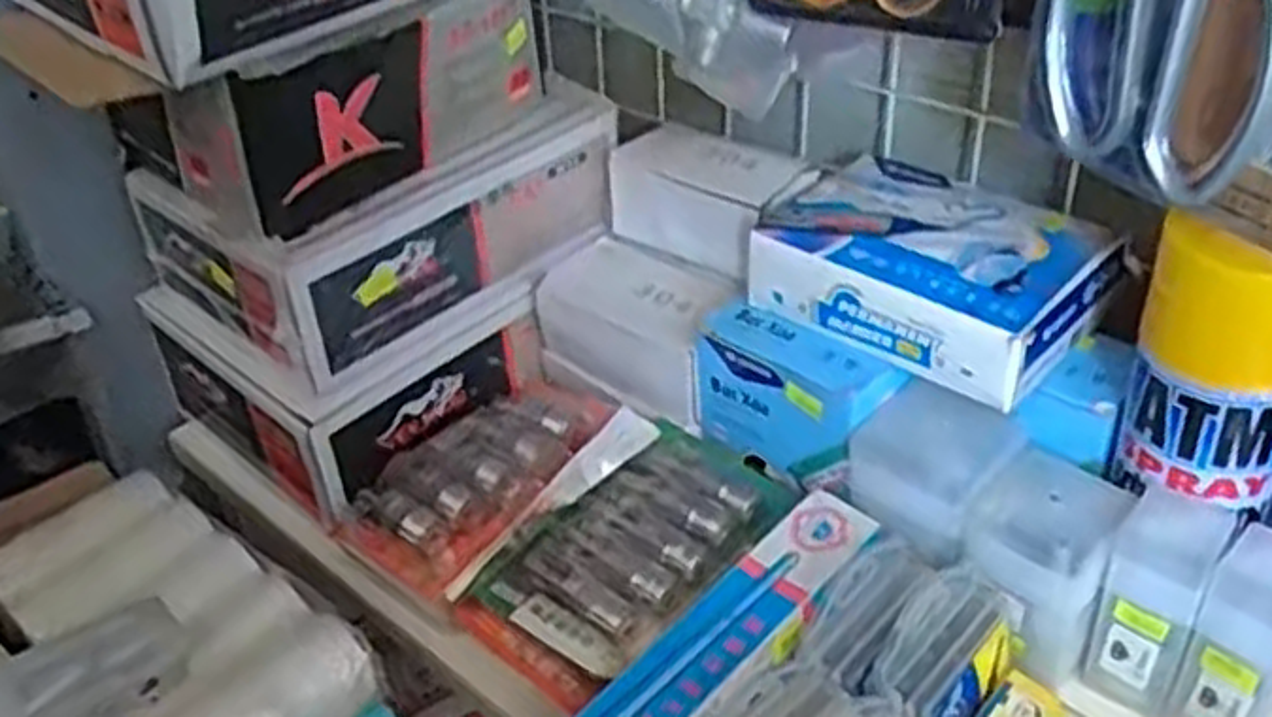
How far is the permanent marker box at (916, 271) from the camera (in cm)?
55.0
